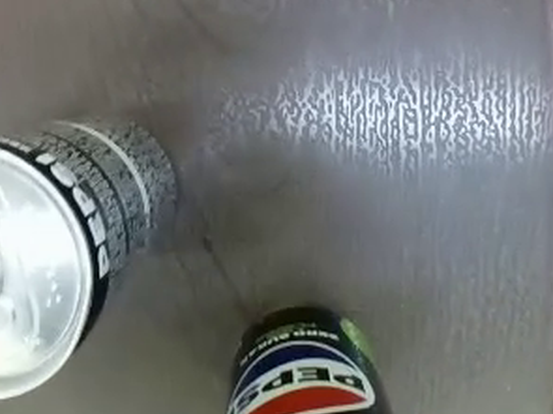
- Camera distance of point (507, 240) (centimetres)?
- About 24.2 cm.
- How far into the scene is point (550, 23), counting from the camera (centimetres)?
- About 22.8 cm.
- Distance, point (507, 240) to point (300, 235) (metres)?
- About 0.077 m.
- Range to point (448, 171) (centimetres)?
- About 23.8 cm.
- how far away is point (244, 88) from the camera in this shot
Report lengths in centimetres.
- About 23.3 cm.
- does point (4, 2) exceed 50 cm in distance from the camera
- No.
